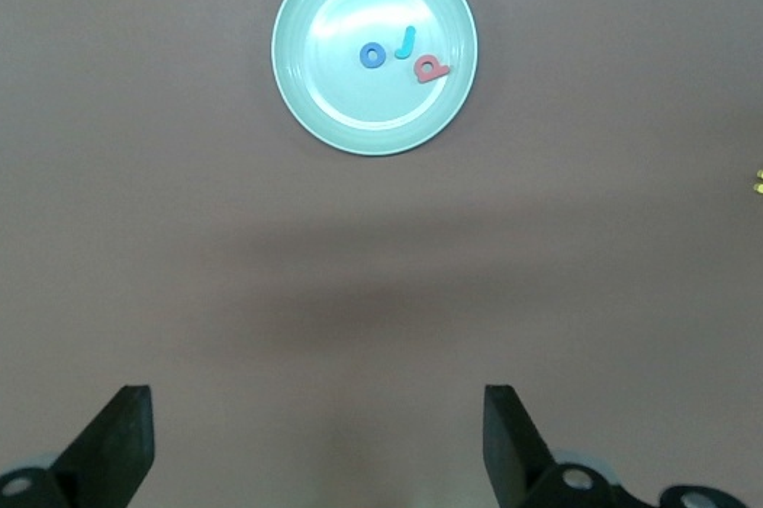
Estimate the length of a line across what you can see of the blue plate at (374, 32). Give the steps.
Physical size ≈ 19.6 cm
Edge pixels: (271, 50), (476, 50)
Size in the image = 476 - 271 = 205 px
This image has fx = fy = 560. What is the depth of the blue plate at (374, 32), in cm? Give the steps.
Depth = focal length · physical size / size in the image = 560 · 19.6 / 205 = 53.5 cm
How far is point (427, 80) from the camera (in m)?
0.559
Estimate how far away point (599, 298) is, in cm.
59.9
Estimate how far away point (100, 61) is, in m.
0.575
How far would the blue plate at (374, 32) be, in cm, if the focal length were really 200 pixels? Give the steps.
Depth = focal length · physical size / size in the image = 200 · 19.6 / 205 = 19.1 cm
